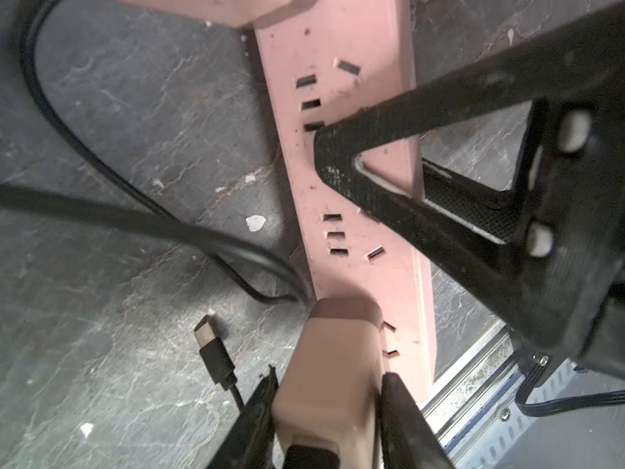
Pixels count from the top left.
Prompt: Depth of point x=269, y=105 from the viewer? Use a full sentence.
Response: The distance between the lens and point x=269, y=105 is 0.112 m.

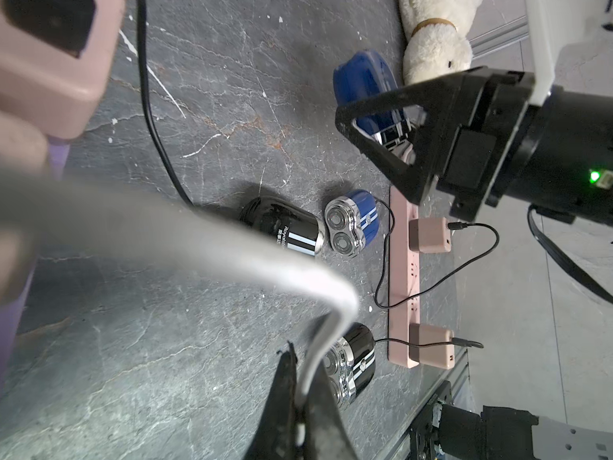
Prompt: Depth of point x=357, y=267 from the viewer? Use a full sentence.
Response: The distance between the lens and point x=357, y=267 is 0.310 m.

